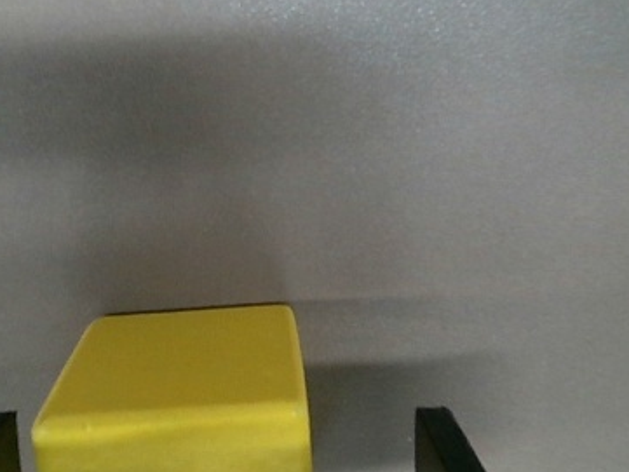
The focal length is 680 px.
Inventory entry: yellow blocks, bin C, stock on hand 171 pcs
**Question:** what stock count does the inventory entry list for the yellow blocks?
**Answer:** 171 pcs

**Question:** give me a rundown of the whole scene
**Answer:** A glossy yellow block sits on a plain grey surface, partly cut off by the bottom edge of the frame. Dark gripper tips show on either side of it, and soft shadows fall across the surface. The rest of the view is empty.

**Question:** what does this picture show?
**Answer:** A close view of a yellow block on a grey surface, with dark gripper tips at the bottom of the frame.

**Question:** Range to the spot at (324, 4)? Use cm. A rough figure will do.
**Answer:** 15 cm.

